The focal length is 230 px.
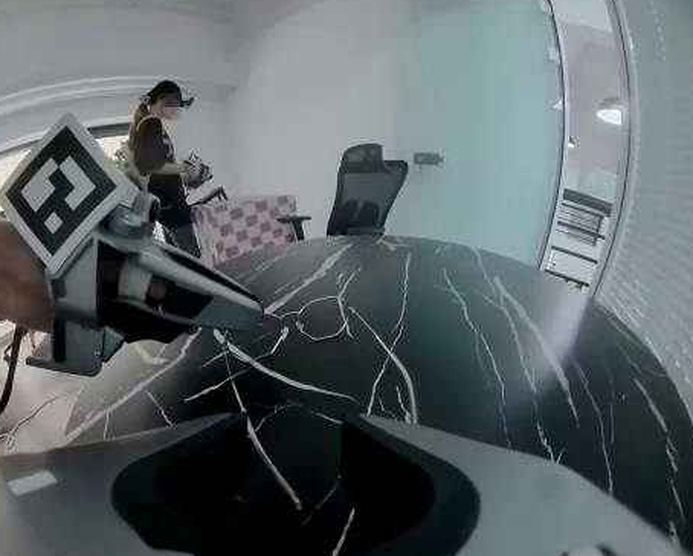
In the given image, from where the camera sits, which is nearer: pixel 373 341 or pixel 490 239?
pixel 373 341

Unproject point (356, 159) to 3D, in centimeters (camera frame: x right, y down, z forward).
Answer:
(8.2, -75.0, 143.1)

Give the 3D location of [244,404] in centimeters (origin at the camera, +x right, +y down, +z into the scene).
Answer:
(-7.6, 9.8, 15.2)

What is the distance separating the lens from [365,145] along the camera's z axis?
135.4cm

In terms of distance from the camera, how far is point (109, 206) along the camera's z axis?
0.092 metres

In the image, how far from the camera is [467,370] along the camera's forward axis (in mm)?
204

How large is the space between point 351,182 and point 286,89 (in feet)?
4.250

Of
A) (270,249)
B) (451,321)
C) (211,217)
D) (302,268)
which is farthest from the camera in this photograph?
(211,217)

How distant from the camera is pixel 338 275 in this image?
394 millimetres

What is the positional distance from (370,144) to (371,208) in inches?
15.11

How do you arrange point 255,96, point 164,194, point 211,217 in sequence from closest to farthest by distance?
1. point 211,217
2. point 164,194
3. point 255,96

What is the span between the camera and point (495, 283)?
393mm

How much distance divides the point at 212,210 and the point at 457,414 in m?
1.338

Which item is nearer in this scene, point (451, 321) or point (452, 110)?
point (451, 321)

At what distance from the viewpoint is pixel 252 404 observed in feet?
0.504

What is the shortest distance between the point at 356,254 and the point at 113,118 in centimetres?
316.6

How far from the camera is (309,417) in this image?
0.150 m

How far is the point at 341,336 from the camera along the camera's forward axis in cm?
24.3

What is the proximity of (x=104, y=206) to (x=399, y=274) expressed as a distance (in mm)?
396

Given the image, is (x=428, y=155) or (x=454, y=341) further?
(x=428, y=155)

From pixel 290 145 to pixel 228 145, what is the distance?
1.107 m

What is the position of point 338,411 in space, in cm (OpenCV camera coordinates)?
(-0.3, 10.0, 15.8)

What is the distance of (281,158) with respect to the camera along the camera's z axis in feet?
6.946
